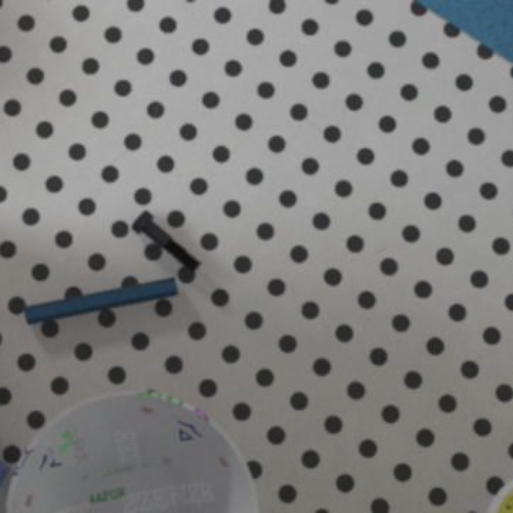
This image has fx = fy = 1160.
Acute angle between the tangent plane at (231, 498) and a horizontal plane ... 59°
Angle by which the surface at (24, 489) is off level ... 62°
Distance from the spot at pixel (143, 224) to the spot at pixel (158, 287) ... 0.03 meters
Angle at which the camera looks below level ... 81°
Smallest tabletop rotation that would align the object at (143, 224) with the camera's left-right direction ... 40°
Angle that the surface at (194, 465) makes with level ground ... 56°
